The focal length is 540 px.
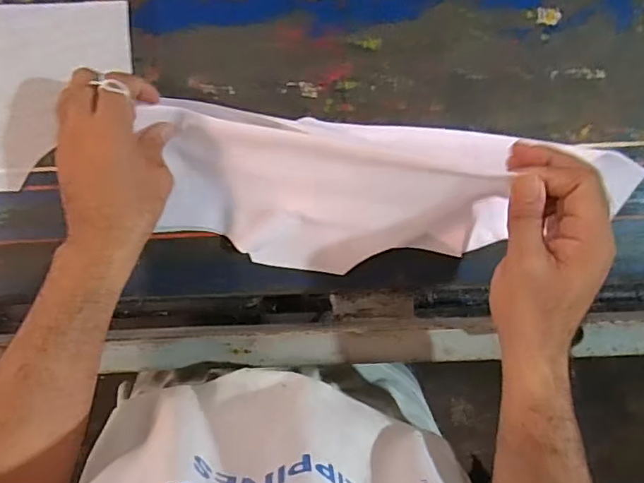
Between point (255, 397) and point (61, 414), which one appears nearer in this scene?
point (61, 414)

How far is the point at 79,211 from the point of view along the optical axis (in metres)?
0.407

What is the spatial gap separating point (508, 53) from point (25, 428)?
1.566 feet

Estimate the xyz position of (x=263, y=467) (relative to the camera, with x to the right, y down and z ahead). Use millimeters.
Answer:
(-38, 145, 328)

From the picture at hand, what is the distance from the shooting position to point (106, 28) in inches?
19.00

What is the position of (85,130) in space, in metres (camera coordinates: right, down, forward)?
(-0.176, -0.080, 0.407)

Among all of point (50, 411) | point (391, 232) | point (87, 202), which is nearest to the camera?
point (50, 411)

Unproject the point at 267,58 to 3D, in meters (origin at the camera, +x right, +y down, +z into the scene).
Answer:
(-0.048, -0.154, 0.489)

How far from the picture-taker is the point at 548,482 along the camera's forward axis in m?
0.360

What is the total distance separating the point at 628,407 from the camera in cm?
143.1

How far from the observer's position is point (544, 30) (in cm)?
49.0

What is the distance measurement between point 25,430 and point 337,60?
380mm

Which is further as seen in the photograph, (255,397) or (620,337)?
(620,337)

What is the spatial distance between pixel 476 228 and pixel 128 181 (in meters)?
0.293

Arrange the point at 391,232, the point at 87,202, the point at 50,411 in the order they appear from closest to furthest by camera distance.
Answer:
the point at 50,411 < the point at 87,202 < the point at 391,232

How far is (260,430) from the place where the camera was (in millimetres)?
371

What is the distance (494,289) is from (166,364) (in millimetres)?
304

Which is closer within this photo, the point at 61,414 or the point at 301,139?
the point at 61,414

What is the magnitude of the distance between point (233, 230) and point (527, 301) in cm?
25.4

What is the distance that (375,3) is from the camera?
0.490m

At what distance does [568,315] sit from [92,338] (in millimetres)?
334

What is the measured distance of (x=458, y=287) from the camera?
0.497 metres

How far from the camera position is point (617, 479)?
1.474 metres
